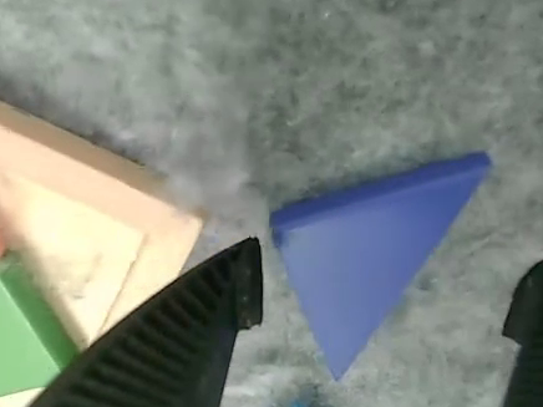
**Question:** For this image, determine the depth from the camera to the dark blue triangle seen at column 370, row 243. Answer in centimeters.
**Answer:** 12.5 centimeters

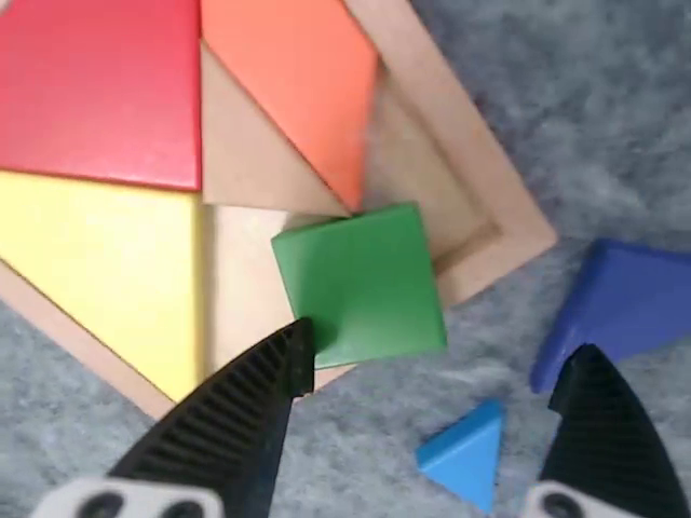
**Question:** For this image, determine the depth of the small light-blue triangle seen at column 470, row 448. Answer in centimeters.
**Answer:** 14.9 centimeters

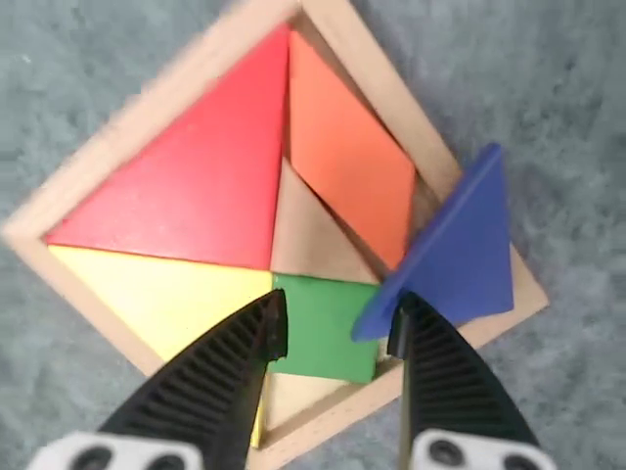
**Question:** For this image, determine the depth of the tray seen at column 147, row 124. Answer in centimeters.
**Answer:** 13.4 centimeters

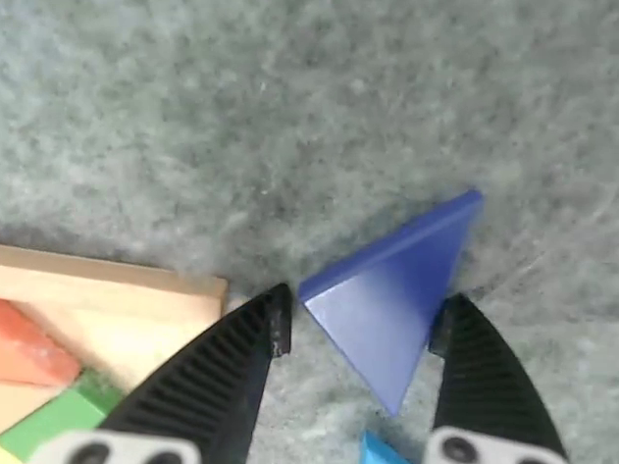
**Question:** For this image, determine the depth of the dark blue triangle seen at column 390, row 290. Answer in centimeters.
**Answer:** 10.6 centimeters

